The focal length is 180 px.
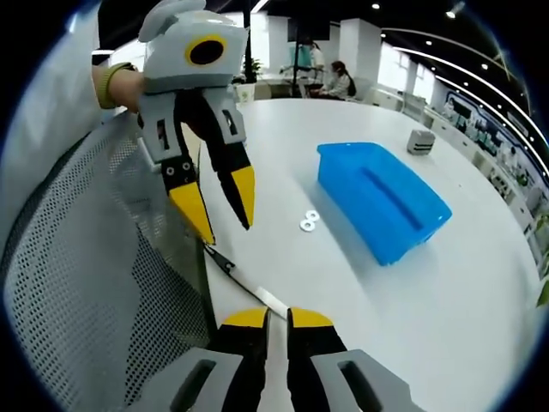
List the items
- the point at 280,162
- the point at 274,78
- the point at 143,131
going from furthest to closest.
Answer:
the point at 274,78, the point at 280,162, the point at 143,131

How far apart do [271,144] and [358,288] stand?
0.291 meters

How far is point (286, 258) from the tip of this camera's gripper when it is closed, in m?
0.053

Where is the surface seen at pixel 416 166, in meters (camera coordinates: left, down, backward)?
(-0.323, -0.123, -0.314)

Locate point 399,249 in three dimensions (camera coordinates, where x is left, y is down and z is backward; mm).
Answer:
(-109, 26, -133)

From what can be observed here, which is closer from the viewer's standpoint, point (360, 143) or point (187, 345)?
point (187, 345)

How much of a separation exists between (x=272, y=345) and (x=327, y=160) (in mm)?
206

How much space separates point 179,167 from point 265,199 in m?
0.128

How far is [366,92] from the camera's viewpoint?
5.831 feet

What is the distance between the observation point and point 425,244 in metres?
0.179

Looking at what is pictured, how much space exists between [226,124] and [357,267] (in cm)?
17.6

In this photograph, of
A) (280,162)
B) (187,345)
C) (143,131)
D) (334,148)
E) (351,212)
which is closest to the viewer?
(143,131)

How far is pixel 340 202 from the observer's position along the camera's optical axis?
0.695 feet

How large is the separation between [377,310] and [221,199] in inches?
8.53

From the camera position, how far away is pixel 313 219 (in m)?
0.204

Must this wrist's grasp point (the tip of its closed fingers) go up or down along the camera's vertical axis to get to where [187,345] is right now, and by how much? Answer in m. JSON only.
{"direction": "down", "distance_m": 0.050}

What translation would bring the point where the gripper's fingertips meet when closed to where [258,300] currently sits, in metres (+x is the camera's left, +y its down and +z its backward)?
(0.019, 0.007, -0.019)

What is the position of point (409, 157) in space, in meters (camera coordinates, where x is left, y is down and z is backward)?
(-0.331, -0.157, -0.343)

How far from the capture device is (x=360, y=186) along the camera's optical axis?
16.6cm

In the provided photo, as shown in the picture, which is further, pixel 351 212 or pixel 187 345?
pixel 351 212

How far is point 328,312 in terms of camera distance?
13.6 centimetres

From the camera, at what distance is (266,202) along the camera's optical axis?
8.75 inches

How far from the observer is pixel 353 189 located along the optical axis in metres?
0.178

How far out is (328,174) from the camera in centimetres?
21.8

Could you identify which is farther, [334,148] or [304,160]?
[304,160]

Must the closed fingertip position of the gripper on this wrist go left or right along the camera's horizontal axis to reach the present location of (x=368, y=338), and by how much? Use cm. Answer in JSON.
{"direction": "right", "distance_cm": 7.5}

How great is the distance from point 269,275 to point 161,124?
156 mm
